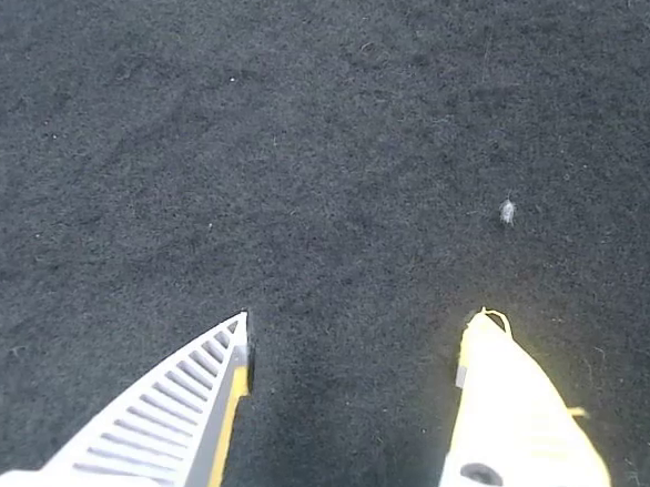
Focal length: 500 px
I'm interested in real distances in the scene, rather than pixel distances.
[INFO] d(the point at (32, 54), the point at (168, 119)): 3 inches
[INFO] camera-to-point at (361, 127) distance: 8 inches
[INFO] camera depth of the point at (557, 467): 3 inches
